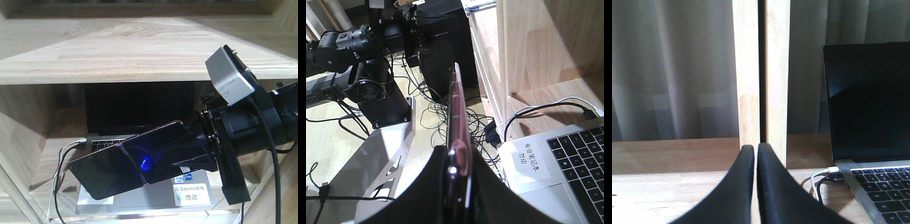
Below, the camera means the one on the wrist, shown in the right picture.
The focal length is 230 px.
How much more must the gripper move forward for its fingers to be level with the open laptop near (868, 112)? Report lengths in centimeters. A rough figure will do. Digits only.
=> 29
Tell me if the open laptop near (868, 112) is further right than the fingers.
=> yes
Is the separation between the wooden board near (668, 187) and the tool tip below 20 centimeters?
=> no
